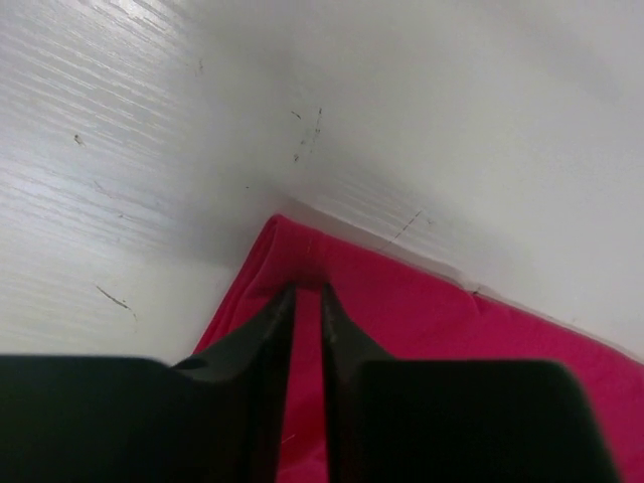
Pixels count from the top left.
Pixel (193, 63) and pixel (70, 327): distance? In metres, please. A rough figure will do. About 0.11 metres.
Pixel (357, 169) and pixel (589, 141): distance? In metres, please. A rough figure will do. About 0.10 metres.
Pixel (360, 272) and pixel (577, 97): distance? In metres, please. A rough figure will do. About 0.10 metres.
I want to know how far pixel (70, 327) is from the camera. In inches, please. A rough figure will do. About 6 inches.
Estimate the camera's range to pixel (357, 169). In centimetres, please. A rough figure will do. About 14 centimetres.
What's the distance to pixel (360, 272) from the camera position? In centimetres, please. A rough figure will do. About 16 centimetres.
